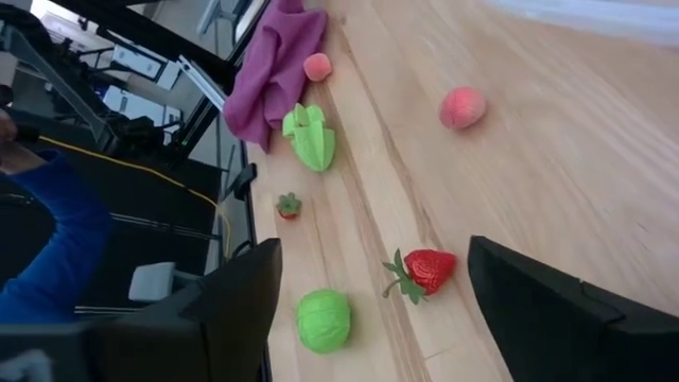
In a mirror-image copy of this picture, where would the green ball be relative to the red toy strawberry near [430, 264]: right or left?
right
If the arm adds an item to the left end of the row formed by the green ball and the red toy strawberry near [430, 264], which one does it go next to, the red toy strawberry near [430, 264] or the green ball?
the green ball
